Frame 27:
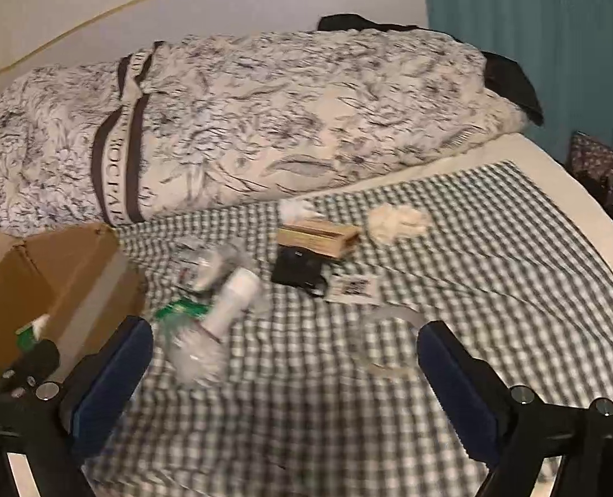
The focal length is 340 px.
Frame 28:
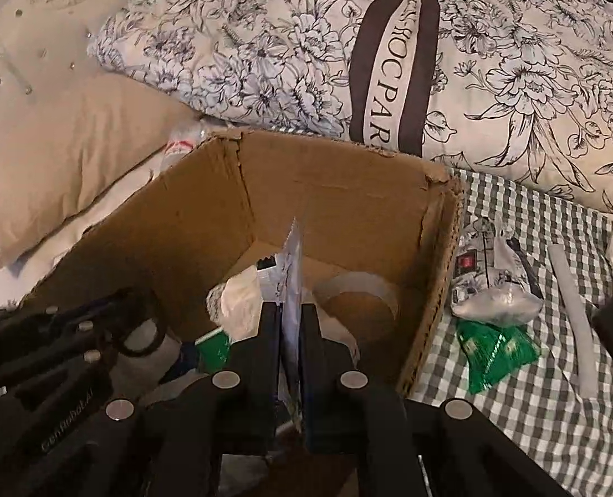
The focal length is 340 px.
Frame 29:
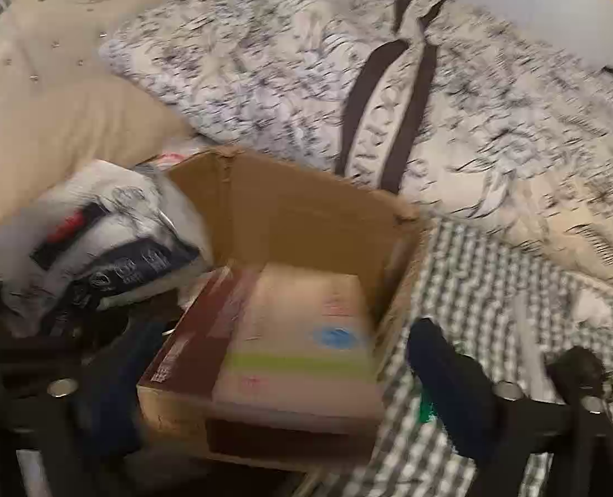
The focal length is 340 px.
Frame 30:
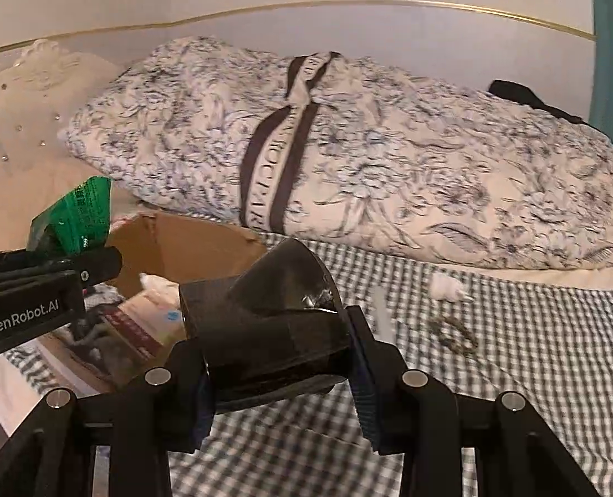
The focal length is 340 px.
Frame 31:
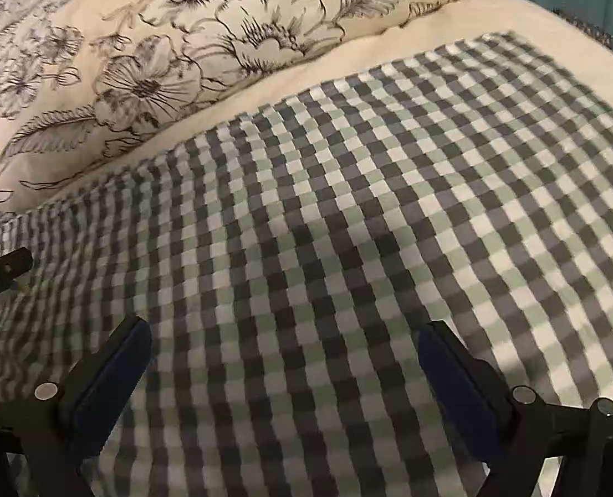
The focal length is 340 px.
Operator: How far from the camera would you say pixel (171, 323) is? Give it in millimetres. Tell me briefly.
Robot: Roughly 173 mm from the viewpoint.
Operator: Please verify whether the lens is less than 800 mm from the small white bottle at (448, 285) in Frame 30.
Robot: Yes.
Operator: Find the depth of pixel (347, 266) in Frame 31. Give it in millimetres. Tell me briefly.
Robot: 163 mm.
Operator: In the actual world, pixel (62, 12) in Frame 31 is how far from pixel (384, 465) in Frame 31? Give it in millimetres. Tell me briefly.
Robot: Somewhere around 450 mm.
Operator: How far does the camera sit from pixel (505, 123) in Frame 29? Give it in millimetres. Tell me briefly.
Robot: 445 mm or so.
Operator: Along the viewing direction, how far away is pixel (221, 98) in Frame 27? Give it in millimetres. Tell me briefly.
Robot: That's 691 mm.
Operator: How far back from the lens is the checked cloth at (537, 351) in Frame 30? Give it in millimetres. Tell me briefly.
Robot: The checked cloth at (537, 351) in Frame 30 sits about 418 mm away.
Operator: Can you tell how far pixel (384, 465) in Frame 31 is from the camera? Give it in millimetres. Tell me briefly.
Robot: Its depth is about 111 mm.
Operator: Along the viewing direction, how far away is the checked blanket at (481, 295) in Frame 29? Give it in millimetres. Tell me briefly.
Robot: It's roughly 383 mm from the lens.
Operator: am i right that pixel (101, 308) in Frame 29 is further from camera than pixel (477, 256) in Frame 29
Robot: No.
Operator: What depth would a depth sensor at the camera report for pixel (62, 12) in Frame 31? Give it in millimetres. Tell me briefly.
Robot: The depth is 224 mm.
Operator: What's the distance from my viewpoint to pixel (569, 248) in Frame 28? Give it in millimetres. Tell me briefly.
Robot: Its depth is about 336 mm.
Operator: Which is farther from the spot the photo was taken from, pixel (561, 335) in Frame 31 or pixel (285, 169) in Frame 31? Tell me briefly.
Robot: My answer is pixel (285, 169) in Frame 31.
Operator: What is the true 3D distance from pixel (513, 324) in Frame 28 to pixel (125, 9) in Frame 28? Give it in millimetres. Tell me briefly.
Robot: The distance is about 952 mm.
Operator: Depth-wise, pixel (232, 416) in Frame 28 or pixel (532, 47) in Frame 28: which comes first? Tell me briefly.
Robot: Pixel (232, 416) in Frame 28 is nearer.
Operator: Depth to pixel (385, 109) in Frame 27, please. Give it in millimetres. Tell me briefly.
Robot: 668 mm, roughly.
